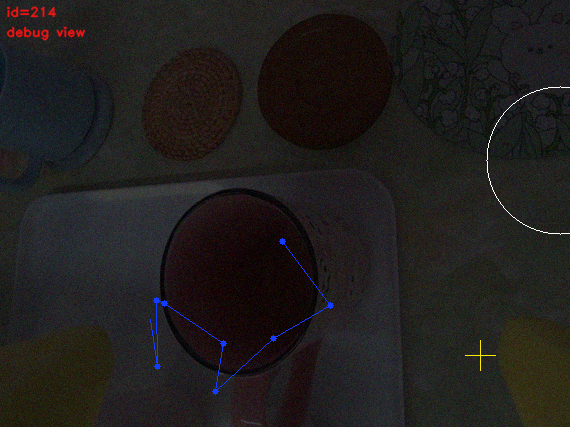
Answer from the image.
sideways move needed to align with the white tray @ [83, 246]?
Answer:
212 millimetres to the left
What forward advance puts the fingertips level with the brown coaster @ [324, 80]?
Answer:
~250 millimetres
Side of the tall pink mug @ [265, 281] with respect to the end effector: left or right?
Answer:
left
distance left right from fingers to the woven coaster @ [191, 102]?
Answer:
98 millimetres to the left
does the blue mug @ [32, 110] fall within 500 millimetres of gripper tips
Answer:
yes
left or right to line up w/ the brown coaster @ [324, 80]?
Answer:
right
